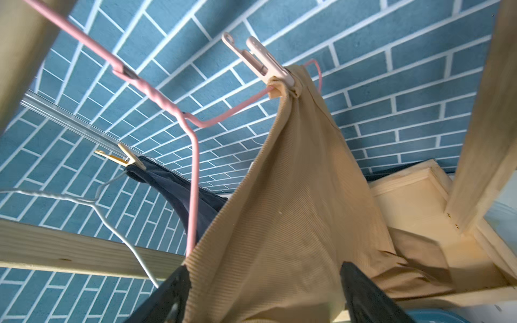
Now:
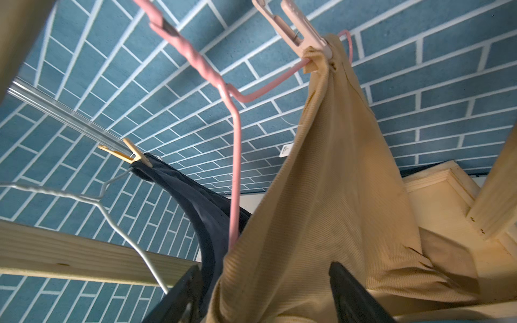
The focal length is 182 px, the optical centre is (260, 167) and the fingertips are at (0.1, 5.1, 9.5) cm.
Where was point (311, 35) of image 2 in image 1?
[273, 67]
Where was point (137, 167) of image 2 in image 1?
[131, 170]
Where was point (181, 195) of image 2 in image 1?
[173, 196]
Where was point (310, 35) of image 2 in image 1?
[273, 67]
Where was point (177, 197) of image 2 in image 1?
[169, 198]
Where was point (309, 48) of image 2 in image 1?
[273, 77]
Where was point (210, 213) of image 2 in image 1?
[201, 212]
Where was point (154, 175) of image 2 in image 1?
[147, 177]
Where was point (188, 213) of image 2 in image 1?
[179, 213]
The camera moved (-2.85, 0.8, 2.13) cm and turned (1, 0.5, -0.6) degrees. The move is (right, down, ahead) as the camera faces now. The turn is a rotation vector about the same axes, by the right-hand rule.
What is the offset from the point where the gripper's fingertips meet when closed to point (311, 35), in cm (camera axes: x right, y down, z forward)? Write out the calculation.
In image 1: (273, 67)
Lens distortion: small
Without the rotation = (273, 67) rotated by (-1, -0.5, 0.6) degrees = (272, 71)
Parallax in x = 272 − 311 = -39 px
Pixels from centre = 272 − 260 = 12 px
Depth = (focal length × move right − pixels from centre × move ahead) ÷ parallax = (182 × (-2.85) − 12 × 2.13) ÷ (-39) = (-518.7 − 25.56) ÷ (-39) = -544.26 ÷ (-39) = 14.0 cm
Right of the camera ≈ 3.9 cm
Down from the camera ≈ -9.5 cm
From the fingertips = (right, down, depth) − fingertips = (3.9, -9.5, 14.0) − (0.1, 5.1, 9.5) = (3.8, -14.6, 4.5) cm
Between the fingers? no
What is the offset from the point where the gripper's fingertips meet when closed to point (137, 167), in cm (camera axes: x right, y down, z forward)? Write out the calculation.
In image 1: (131, 170)
Lens distortion: small
Without the rotation = (131, 170) rotated by (-1, -0.5, 0.6) degrees = (129, 172)
Parallax in x = 129 − 137 = -8 px, too small to triangulate
Estimated depth ≈ 27.9 cm
Right of the camera = (x − centre x) × depth ÷ focal length = (137 − 260) × 27.9 ÷ 182 = -18.9 cm
Down from the camera = (y − centre y) × depth ÷ focal length = (167 − 167) × 27.9 ÷ 182 = 0.0 cm
From the fingertips = (right, down, depth) − fingertips = (-18.9, 0.0, 27.9) − (0.1, 5.1, 9.5) = (-19.0, -5.1, 18.4) cm
Between the fingers? no
